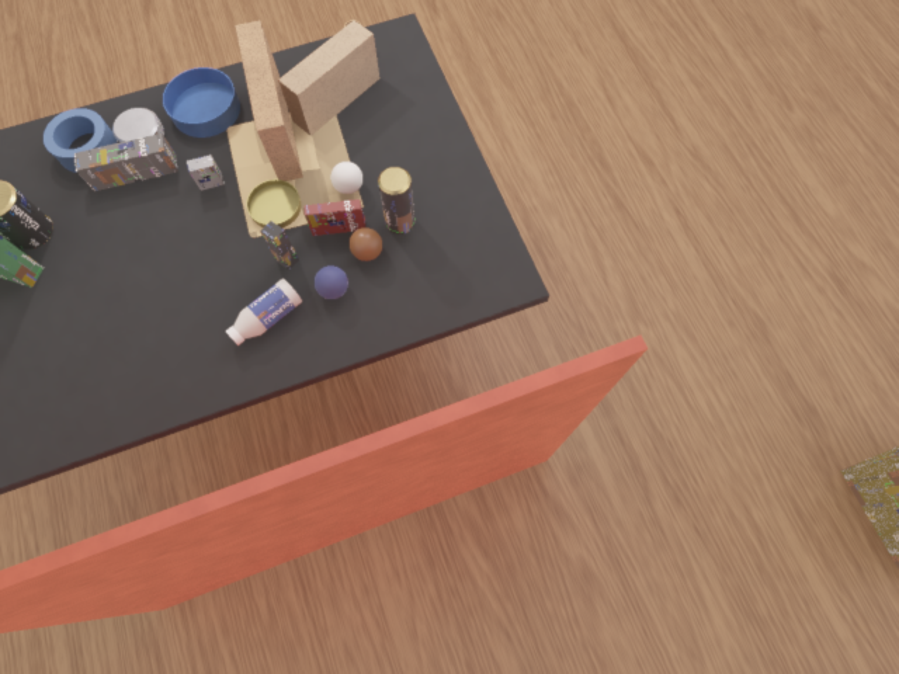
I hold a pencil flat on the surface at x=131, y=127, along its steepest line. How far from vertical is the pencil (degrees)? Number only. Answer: 90
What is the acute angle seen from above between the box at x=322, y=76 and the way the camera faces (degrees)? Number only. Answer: 42
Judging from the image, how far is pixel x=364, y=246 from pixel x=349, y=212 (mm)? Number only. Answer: 66
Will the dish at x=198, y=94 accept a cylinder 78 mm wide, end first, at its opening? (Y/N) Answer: Y
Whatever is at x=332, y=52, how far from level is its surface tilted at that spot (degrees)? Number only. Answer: 0
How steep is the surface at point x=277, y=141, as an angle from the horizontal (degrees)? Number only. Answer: 90
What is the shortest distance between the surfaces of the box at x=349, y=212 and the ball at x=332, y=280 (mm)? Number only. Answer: 84
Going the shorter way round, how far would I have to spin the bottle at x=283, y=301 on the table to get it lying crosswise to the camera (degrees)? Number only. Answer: 44
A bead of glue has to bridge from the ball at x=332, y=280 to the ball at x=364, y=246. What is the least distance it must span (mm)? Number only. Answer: 36
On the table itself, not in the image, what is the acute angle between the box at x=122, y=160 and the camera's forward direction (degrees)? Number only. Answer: 74
